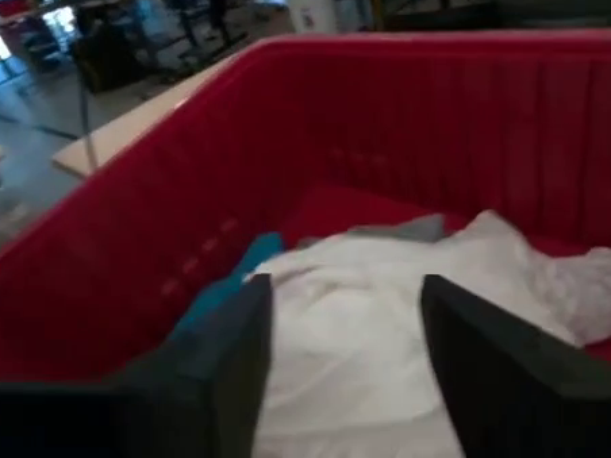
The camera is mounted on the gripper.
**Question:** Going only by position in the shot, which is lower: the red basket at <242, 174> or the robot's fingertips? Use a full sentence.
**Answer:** The robot's fingertips are lower in the shot.

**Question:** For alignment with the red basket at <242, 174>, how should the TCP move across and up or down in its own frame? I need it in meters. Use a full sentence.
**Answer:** Move the gripper 0.088 m to the left and 0.080 m down.

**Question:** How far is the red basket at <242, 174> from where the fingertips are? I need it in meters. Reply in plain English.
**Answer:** Straight-line range from the fingertips to the red basket at <242, 174>: 0.424 m.

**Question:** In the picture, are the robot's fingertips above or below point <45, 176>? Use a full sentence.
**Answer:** The robot's fingertips appear below point <45, 176> in the picture.

